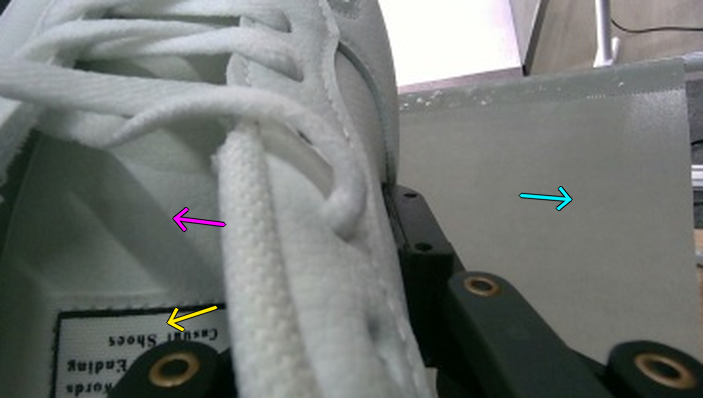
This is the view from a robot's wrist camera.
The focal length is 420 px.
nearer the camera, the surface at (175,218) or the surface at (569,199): the surface at (175,218)
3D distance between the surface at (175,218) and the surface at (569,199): 20.6 centimeters
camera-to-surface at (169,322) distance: 9.1 centimeters
